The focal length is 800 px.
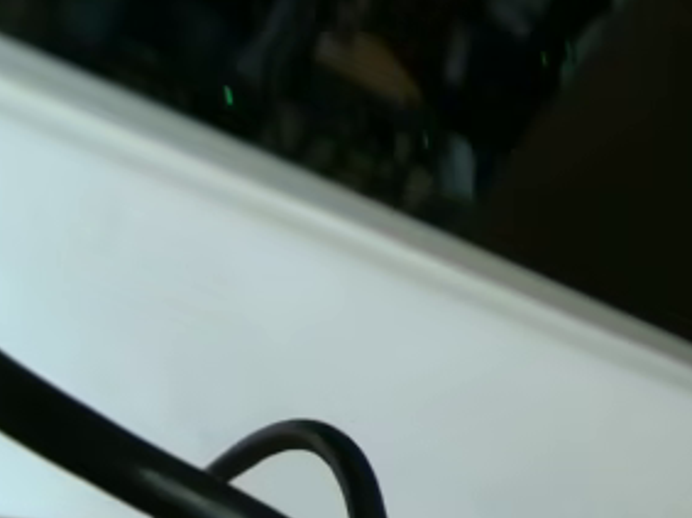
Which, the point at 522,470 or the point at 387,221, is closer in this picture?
the point at 387,221

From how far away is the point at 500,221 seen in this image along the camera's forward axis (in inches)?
34.47

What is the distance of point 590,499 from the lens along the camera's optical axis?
0.90 metres

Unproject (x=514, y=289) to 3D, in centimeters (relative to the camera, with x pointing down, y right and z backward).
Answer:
(2.7, 15.0, -69.3)

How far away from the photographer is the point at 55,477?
66.1cm

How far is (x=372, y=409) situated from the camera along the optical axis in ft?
2.33

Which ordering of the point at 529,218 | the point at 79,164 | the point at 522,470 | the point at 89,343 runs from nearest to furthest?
the point at 79,164, the point at 89,343, the point at 522,470, the point at 529,218

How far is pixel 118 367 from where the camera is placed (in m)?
0.61

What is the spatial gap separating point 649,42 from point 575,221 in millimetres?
204

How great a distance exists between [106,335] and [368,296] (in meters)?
0.20

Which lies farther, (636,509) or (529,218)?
(636,509)

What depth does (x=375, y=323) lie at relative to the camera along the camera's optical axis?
65.2 centimetres

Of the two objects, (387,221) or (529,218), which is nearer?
(387,221)

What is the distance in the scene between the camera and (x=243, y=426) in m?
0.68

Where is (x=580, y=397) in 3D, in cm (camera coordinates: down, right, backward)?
(13.9, 23.7, -77.9)

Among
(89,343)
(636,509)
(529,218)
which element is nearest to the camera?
(89,343)

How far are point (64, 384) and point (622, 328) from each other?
518 millimetres

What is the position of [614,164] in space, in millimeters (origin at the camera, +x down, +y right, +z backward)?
(-103, 296, -863)

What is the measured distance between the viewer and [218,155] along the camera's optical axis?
0.56 meters

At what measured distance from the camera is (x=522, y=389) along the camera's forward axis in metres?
0.75

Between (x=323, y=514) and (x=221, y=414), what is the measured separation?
0.502ft

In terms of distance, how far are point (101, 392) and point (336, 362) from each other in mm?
187

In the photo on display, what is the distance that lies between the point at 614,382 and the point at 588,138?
261mm
